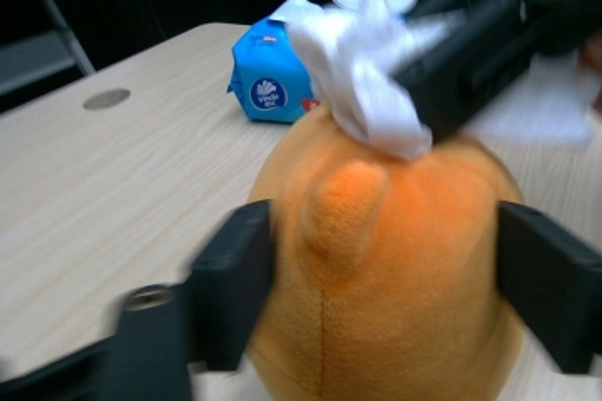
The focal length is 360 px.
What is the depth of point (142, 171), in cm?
29.9
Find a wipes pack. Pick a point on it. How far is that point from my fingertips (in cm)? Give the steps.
Where the fingertips would meet: at (381, 224), depth ≈ 11.4 cm
Wipes pack: at (268, 86), depth ≈ 30.5 cm
Forward = object depth - fingertip depth = 30.5 - 11.4 = 19.1 cm
Right of the fingertips ≈ -7.9 cm
Down from the fingertips ≈ -10.4 cm
Straight-line distance = √(forward² + right² + down²) = √(19.1² + (-7.9)² + (-10.4)²) = 23.1 cm
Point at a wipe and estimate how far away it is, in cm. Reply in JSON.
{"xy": [355, 45], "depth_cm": 8.4}
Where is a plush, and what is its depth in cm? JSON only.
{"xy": [388, 324], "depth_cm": 7.6}
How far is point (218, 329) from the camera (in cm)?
6.5
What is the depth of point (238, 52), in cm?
30.4
